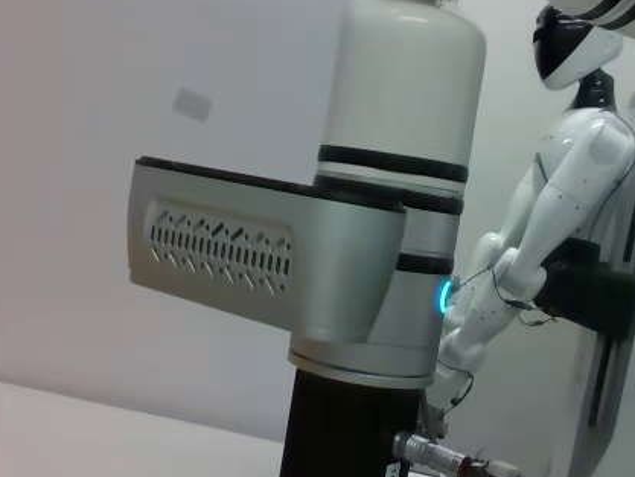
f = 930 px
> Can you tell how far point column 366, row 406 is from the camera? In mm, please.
That's 366 millimetres.
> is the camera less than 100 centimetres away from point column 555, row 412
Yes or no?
No.
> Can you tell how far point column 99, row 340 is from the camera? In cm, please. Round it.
81 centimetres or so.
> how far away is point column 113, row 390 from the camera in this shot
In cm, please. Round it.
I'd say 81 centimetres.
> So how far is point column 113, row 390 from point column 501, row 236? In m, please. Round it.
Around 1.45 metres.
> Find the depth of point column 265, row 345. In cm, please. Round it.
Point column 265, row 345 sits about 80 centimetres away.
